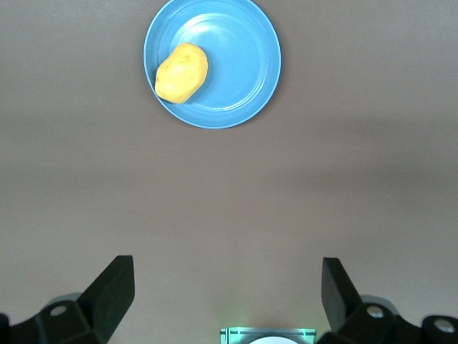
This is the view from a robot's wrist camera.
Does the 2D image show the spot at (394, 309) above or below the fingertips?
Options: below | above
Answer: below
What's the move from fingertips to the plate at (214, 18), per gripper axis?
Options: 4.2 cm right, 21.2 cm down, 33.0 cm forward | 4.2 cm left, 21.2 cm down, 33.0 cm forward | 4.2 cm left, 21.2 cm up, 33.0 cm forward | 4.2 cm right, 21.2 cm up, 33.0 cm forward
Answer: 4.2 cm left, 21.2 cm up, 33.0 cm forward
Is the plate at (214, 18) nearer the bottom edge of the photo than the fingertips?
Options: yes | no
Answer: no
